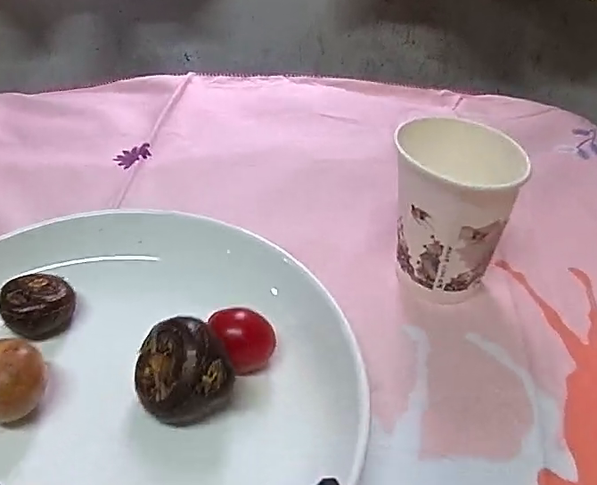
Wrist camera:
Q1. How far away from the viewer does point [216, 389] sit in millimeters? Answer in JSON.
A1. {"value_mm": 217}

Q2. Work out which of the dark wrinkled round fruit located at [37, 306] and the brownish speckled round fruit located at [4, 380] is closer to the camera. Answer in JSON.
A2. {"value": "brownish speckled round fruit"}

Q3. Say the depth of the small red cherry tomato located at [244, 340]. (Unit: millimeters) Answer in JSON.
A3. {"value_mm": 241}

